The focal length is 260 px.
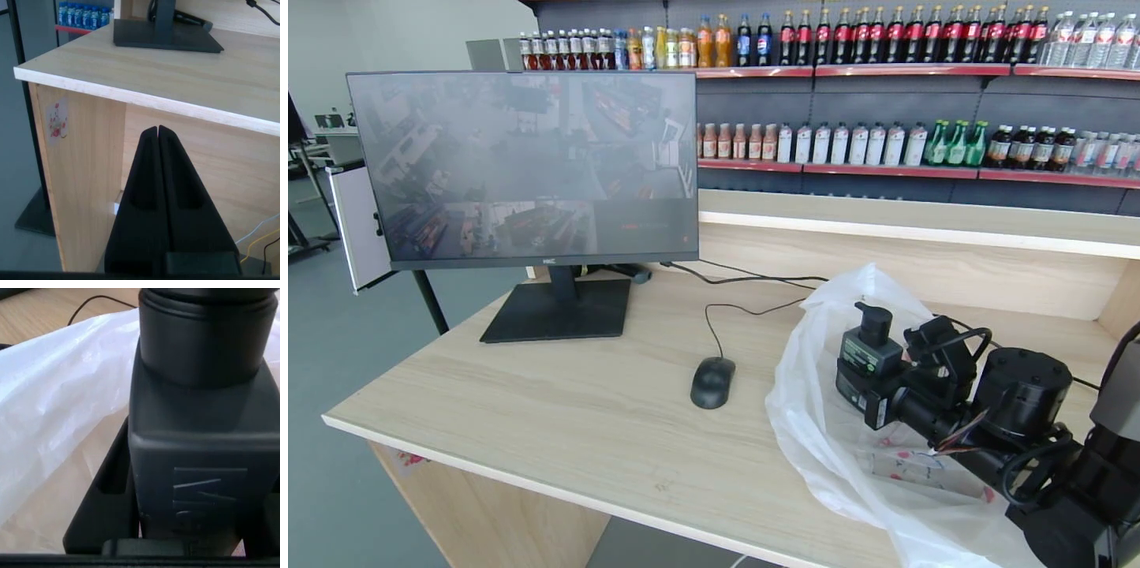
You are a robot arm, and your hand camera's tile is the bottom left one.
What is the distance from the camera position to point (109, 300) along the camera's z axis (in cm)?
30.4

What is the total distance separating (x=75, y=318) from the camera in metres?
0.269

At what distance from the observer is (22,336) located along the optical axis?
240 millimetres

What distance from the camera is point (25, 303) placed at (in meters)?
0.295
